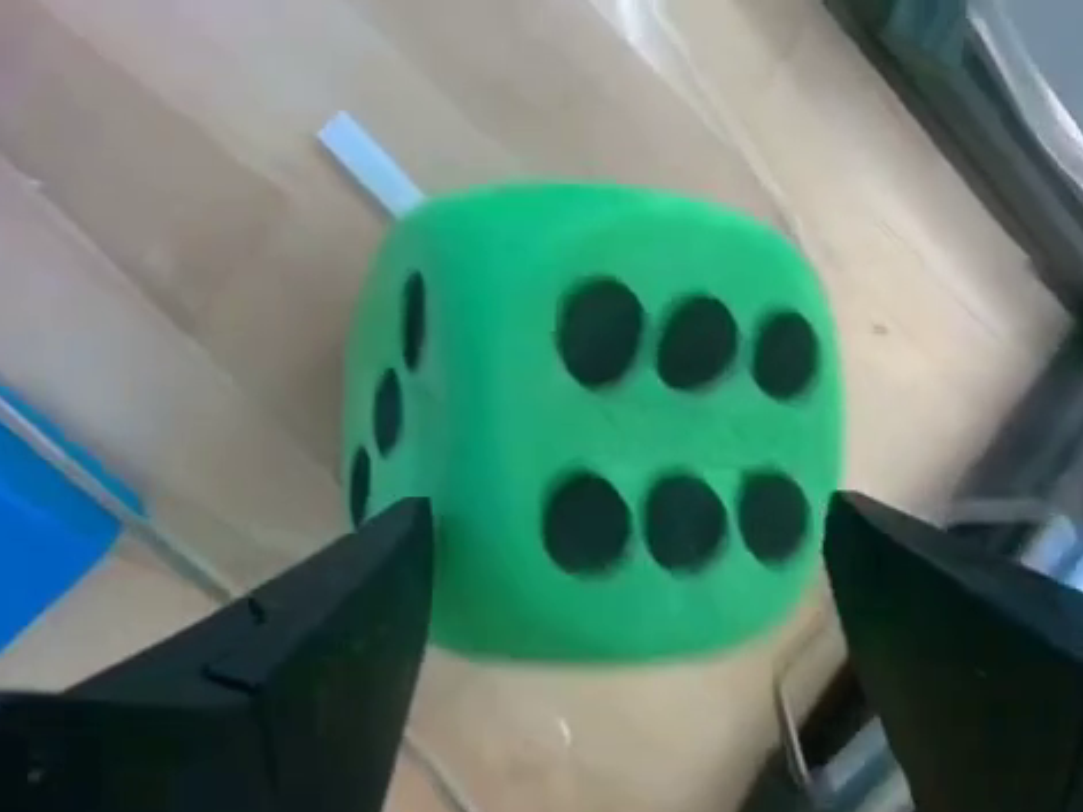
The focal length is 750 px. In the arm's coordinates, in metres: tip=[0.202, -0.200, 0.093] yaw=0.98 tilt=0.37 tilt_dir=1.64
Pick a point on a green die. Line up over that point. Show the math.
Green die: pixel (592, 415)
Where the gripper would land: (626, 521)
Offset right in the picture ≈ -0.006 m
Offset up in the picture ≈ 0.018 m
Picture right, in the arm's axes = (cos(yaw), sin(yaw)) = (cos(0.98), sin(0.98)) = (0.557, 0.830)
Picture up, in the arm's axes = (-sin(yaw), cos(yaw)) = (-0.830, 0.557)
Move = offset right * picture right + offset up * picture up = -0.006 * (0.557, 0.830) + 0.018 * (-0.830, 0.557) = (-0.018, 0.005) m
Goal = tip + move = (0.202, -0.200) + (-0.018, 0.005) = (0.184, -0.195) m
Distance to move = sqrt((-0.018)^2 + 0.005^2) = 0.019 m
Lined up before the move (within 0.02 m)? 0.019 < 0.02, so yes
